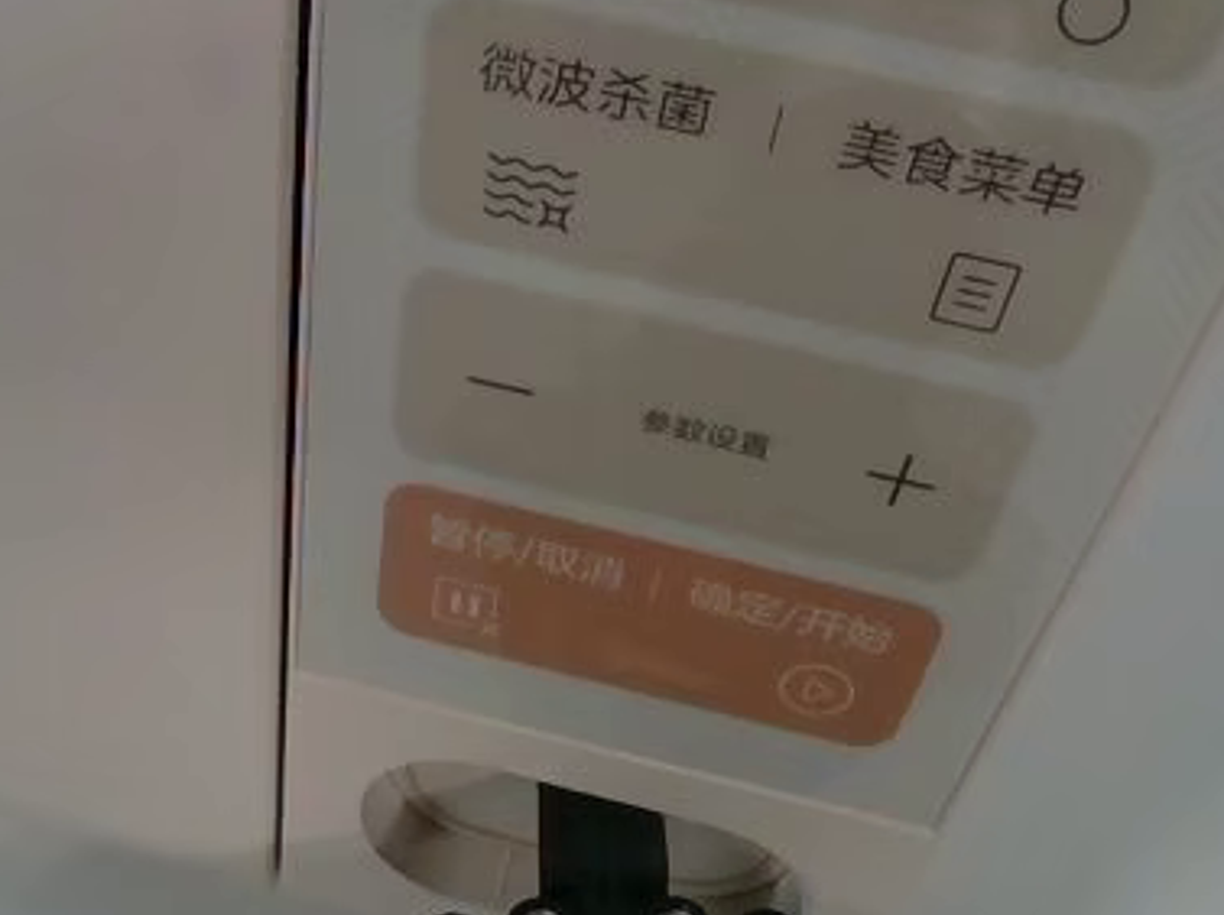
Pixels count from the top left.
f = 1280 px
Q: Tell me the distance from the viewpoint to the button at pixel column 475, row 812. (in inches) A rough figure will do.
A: 7 inches.
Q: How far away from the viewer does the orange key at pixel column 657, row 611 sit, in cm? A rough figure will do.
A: 14 centimetres.
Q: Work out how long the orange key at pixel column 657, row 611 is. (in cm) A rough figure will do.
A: 6 centimetres.
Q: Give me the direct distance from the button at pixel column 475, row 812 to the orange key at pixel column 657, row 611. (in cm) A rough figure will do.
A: 6 centimetres.
